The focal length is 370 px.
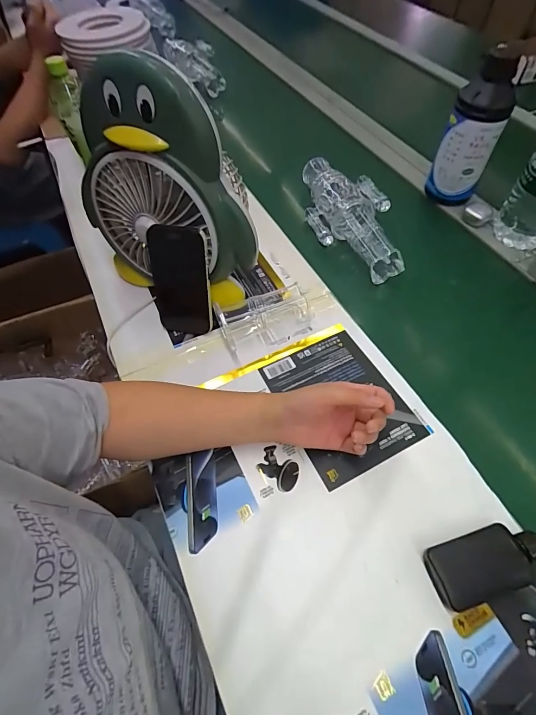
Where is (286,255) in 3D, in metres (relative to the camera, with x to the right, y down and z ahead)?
(0.031, -0.175, 0.627)

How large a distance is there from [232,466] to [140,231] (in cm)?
31.5

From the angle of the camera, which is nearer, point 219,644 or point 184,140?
point 219,644

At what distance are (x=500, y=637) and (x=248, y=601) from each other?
237mm

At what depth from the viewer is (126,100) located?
0.378 metres

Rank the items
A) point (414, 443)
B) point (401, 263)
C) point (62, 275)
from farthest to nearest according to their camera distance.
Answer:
point (62, 275), point (401, 263), point (414, 443)

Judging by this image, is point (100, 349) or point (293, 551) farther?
point (100, 349)

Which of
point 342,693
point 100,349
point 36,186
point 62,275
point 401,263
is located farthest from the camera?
point 62,275

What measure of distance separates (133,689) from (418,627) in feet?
0.826

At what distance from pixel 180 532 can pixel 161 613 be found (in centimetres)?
11.7

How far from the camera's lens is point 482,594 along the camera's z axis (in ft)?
1.138

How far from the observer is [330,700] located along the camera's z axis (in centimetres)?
32.0

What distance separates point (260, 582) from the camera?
1.210 feet

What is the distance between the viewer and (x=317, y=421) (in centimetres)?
39.1

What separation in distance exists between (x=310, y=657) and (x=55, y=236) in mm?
1262

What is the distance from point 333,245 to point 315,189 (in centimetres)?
11.6

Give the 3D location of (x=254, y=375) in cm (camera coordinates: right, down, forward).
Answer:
(-1.9, 2.5, 50.2)

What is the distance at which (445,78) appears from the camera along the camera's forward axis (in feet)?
4.226

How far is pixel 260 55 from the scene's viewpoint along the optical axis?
118.2 centimetres

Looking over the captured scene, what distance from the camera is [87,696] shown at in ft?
0.762

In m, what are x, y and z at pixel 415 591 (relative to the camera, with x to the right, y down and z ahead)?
(0.144, 0.229, 0.357)

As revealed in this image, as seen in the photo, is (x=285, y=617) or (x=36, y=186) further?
(x=36, y=186)

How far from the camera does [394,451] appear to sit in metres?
0.429
